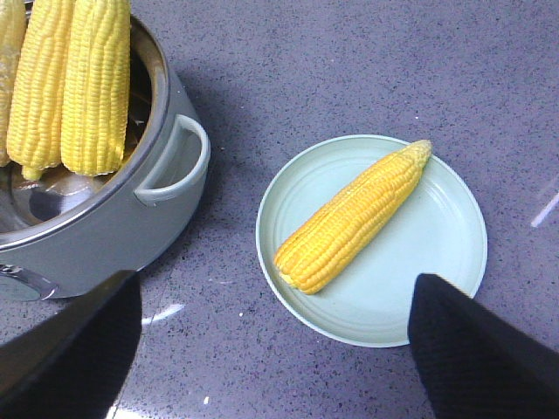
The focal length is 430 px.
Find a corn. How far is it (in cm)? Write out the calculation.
Position in the image: (319, 250)
Opposite edges: (285, 281), (431, 145)
Size in pixels = sqrt((431 - 285)^2 + (281 - 145)^2) = 200 px
True size ≈ 17.9 cm
Distance from the camera = focal length * true size / size in pixels = 430 * 17.9 / 200 = 38.5 cm
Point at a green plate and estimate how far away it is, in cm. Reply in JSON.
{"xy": [435, 235], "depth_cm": 39.0}
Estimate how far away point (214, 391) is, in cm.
35.8
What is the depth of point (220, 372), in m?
0.364
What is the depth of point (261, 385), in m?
0.356
